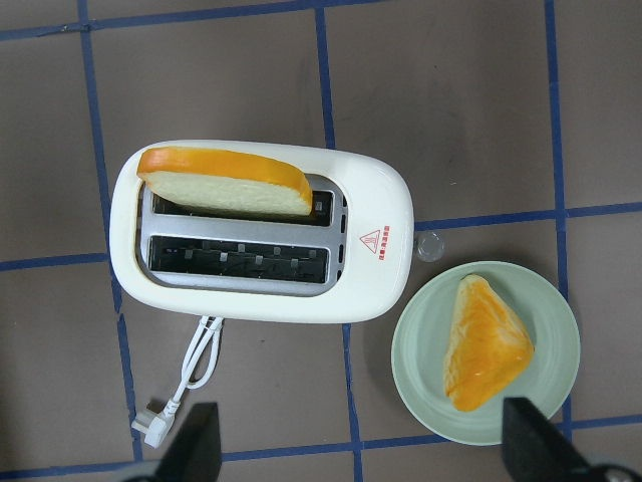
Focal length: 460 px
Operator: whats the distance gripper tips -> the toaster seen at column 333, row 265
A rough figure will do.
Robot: About 18 centimetres
